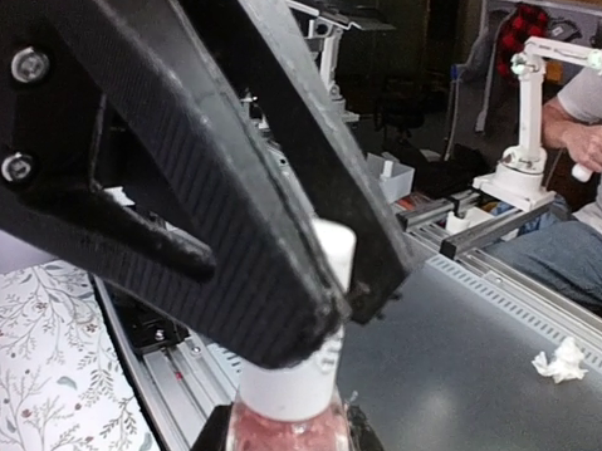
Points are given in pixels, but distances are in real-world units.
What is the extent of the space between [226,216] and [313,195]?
0.02m

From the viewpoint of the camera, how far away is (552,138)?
0.83 meters

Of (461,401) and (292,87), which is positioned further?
(461,401)

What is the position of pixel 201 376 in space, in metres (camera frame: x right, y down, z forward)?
(-0.103, 0.160, 0.425)

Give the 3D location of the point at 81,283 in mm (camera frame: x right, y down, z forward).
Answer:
(-307, 84, 543)

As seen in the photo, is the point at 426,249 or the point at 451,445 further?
the point at 426,249

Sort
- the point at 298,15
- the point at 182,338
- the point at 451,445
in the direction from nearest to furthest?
1. the point at 451,445
2. the point at 182,338
3. the point at 298,15

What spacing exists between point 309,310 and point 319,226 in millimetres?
17

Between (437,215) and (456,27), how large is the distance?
383.5 centimetres

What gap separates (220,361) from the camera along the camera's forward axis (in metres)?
0.45

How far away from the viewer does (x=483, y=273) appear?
2.102 feet

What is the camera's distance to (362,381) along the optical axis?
1.435 ft

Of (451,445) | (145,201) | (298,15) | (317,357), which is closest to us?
(317,357)

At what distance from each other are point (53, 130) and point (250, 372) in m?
0.06

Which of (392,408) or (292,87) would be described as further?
(392,408)

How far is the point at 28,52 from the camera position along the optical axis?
0.06 metres

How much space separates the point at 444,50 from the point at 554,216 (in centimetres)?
353.1

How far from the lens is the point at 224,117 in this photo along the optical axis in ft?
0.17

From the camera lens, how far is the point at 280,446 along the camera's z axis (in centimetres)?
6.7

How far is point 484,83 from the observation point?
1.37 meters

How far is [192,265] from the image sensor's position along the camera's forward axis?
5.7 cm

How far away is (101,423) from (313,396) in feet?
1.25

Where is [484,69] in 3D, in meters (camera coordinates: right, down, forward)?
(0.654, -0.543, 1.353)
